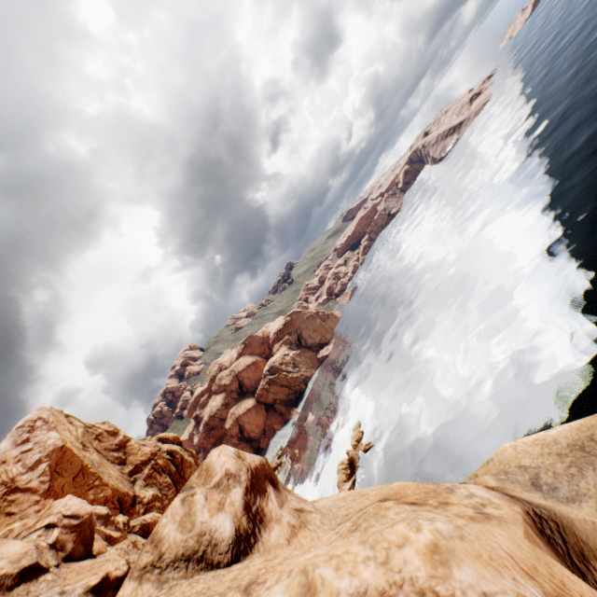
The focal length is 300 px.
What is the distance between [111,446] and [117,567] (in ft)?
134

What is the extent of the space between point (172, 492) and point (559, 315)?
5449 centimetres

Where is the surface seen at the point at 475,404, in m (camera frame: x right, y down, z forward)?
(22.34, 13.38, 37.72)

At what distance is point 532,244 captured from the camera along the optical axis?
46.0 meters

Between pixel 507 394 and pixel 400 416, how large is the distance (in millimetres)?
18866

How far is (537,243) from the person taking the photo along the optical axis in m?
45.0

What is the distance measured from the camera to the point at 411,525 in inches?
97.9

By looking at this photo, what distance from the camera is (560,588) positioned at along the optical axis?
206 cm

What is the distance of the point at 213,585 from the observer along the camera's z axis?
287 centimetres

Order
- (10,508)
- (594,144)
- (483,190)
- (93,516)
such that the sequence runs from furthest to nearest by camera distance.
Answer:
(483,190), (594,144), (10,508), (93,516)

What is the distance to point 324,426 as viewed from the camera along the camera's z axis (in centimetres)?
7444

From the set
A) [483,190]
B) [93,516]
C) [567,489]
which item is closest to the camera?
[567,489]

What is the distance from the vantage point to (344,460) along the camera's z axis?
52625 mm

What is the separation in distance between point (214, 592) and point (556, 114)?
304 feet

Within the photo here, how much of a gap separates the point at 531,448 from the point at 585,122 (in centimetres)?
7480

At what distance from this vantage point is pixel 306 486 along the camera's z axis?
64.3 metres

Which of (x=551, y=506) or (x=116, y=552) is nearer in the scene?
(x=551, y=506)

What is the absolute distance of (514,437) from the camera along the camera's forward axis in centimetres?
3081

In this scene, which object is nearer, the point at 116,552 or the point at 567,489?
the point at 567,489

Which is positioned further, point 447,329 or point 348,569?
point 447,329

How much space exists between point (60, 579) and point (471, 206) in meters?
88.1

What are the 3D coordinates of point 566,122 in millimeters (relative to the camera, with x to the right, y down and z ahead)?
(52222, -34239, 58125)

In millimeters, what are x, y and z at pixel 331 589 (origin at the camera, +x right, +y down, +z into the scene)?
(226, 1987, 2041)
